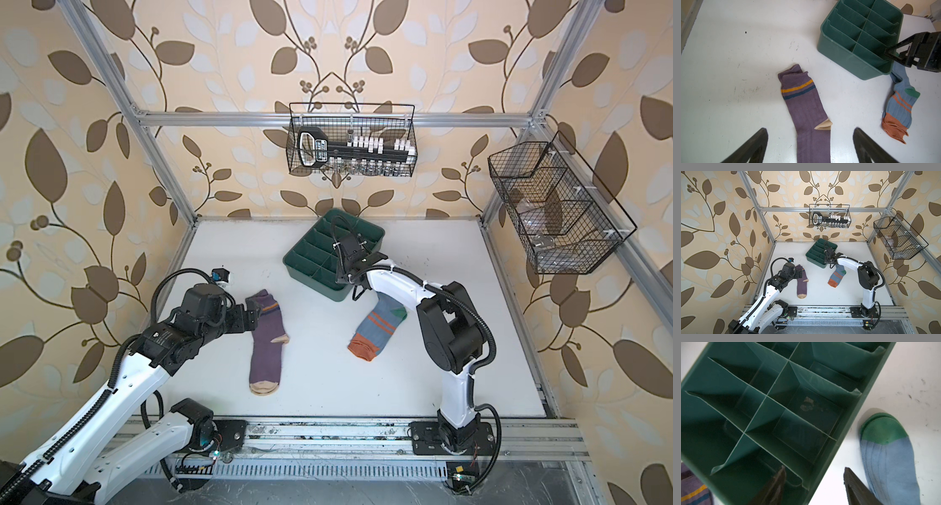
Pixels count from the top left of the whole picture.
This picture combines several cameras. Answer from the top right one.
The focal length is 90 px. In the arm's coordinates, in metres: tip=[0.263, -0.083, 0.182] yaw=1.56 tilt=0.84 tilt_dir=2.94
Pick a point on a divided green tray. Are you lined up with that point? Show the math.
Divided green tray: pixel (849, 62)
Spot straight below the gripper: (797, 123)
Gap right in the picture ≈ 0.150 m
Gap up in the picture ≈ 0.165 m
Picture right, in the arm's axes = (cos(yaw), sin(yaw)) = (cos(1.56), sin(1.56)) = (0.011, 1.000)
Picture up, in the arm's axes = (-sin(yaw), cos(yaw)) = (-1.000, 0.011)
Move = gap right × picture right + gap up × picture up = 0.150 × (0.011, 1.000) + 0.165 × (-1.000, 0.011) = (-0.163, 0.152) m
Target = tip + move = (0.263, -0.083) + (-0.163, 0.152) = (0.100, 0.069) m
Distance to move = √((-0.163)² + 0.152²) = 0.223 m
Lined up (within 0.02 m)? 0.223 ≥ 0.02, so no
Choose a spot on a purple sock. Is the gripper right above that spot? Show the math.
Purple sock: pixel (807, 112)
Spot straight below the gripper: (797, 123)
Gap right in the picture ≈ 0.027 m
Gap up in the picture ≈ 0.026 m
Picture right, in the arm's axes = (cos(yaw), sin(yaw)) = (cos(1.56), sin(1.56)) = (0.011, 1.000)
Picture up, in the arm's axes = (-sin(yaw), cos(yaw)) = (-1.000, 0.011)
Move = gap right × picture right + gap up × picture up = 0.027 × (0.011, 1.000) + 0.026 × (-1.000, 0.011) = (-0.026, 0.027) m
Target = tip + move = (0.263, -0.083) + (-0.026, 0.027) = (0.237, -0.056) m
Distance to move = √((-0.026)² + 0.027²) = 0.037 m
Lined up (within 0.02 m)? 0.037 ≥ 0.02, so no
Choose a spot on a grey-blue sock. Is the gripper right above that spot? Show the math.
Grey-blue sock: pixel (900, 107)
Spot straight below the gripper: (797, 123)
Gap right in the picture ≈ 0.360 m
Gap up in the picture ≈ 0.043 m
Picture right, in the arm's axes = (cos(yaw), sin(yaw)) = (cos(1.56), sin(1.56)) = (0.011, 1.000)
Picture up, in the arm's axes = (-sin(yaw), cos(yaw)) = (-1.000, 0.011)
Move = gap right × picture right + gap up × picture up = 0.360 × (0.011, 1.000) + 0.043 × (-1.000, 0.011) = (-0.039, 0.360) m
Target = tip + move = (0.263, -0.083) + (-0.039, 0.360) = (0.224, 0.277) m
Distance to move = √((-0.039)² + 0.360²) = 0.362 m
Lined up (within 0.02 m)? 0.362 ≥ 0.02, so no
